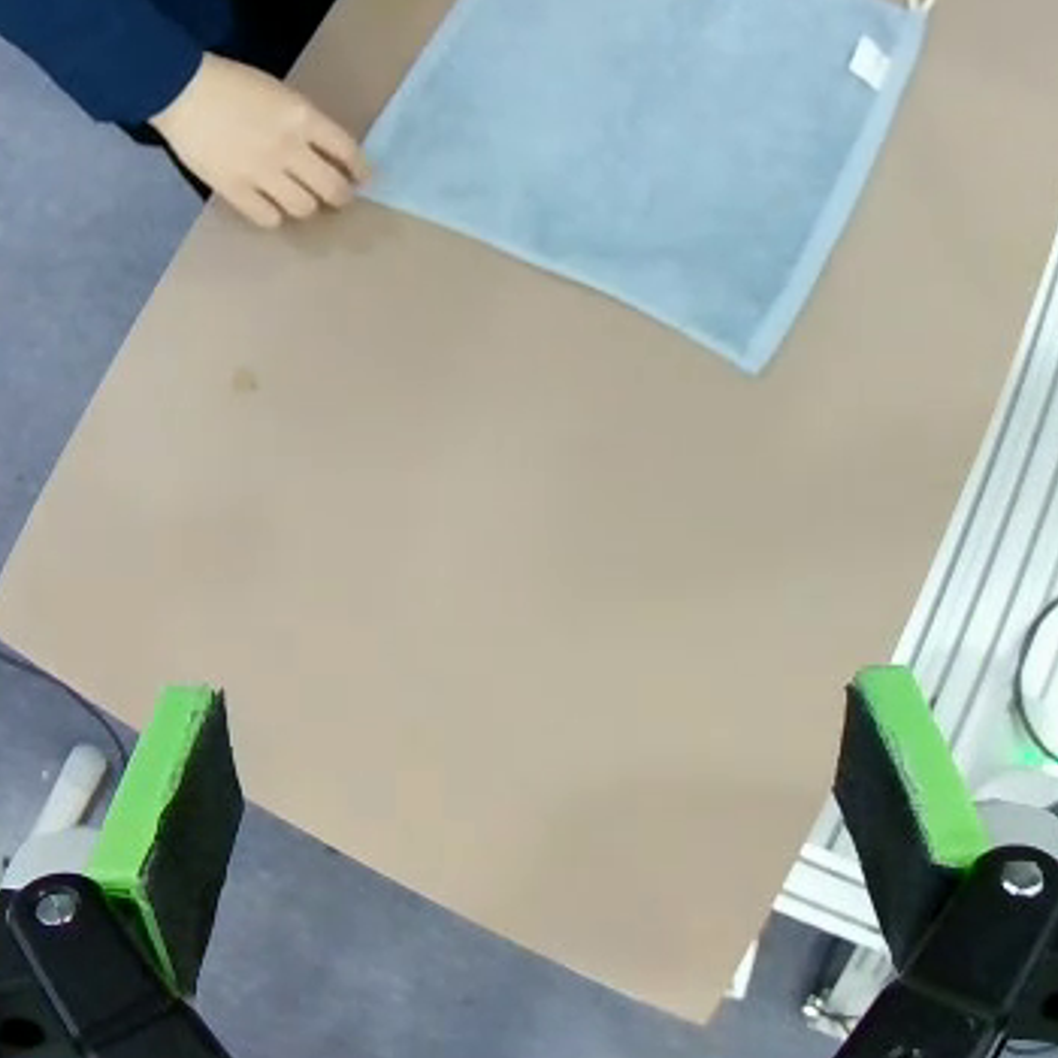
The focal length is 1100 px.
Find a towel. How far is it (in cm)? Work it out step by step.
Pixel: (633, 113)
Edge pixels: (447, 11), (856, 200)
Apparent size = √((856 - 447)² + (200 - 11)²) = 451 px
Physical size ≈ 35.4 cm
Depth = focal length × physical size / apparent size = 1100 × 35.4 / 451 = 86.3 cm
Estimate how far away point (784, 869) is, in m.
0.685
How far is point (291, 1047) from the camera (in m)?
1.471
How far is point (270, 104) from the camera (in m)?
0.721
